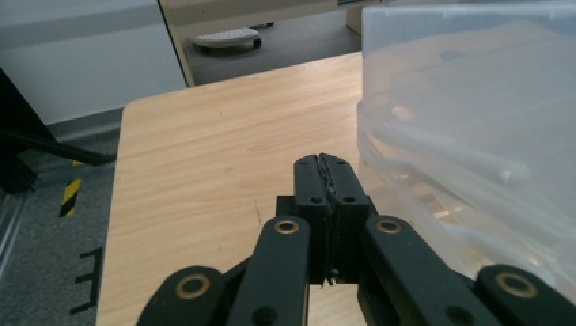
(1) Give the 3D distance separating the surface at [299, 117] and the surface at [86, 21]. Report lengths in metres. Roughly is fine. Return JSON.
Solution: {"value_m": 1.17}
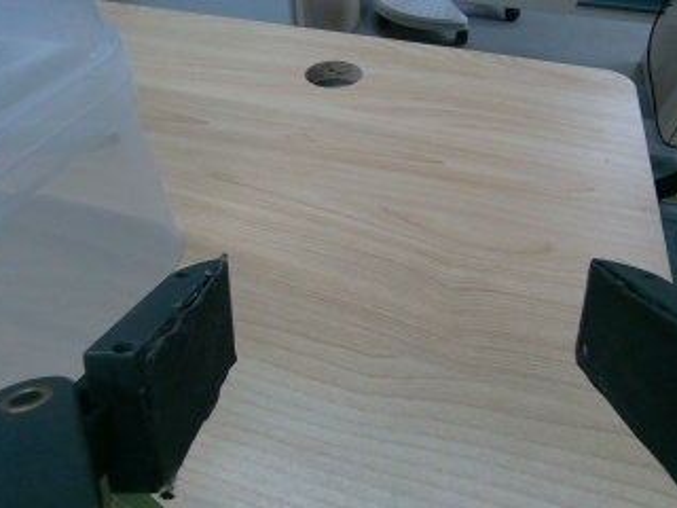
(2) Give the 3D distance separating the surface at [532, 403] and the box wall located at [34, 159]. Report lengths in metres. Roughly is fine. Return JSON.
Solution: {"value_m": 0.21}
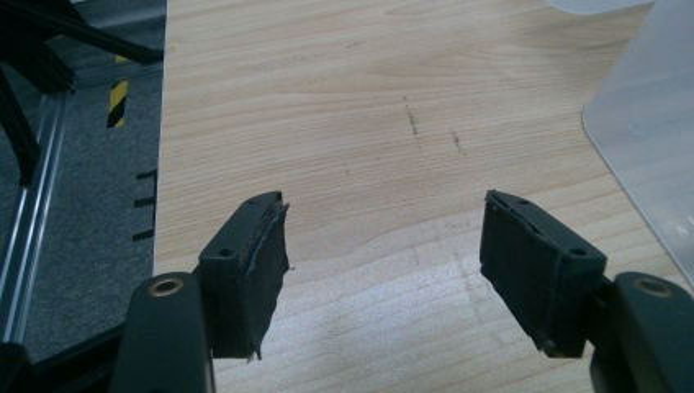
(3) Give the 3D distance separating the bin located at [647, 123] and the surface at [241, 56]. Report lengths in metres. Roughly is fine. Return JSON.
Solution: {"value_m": 0.23}
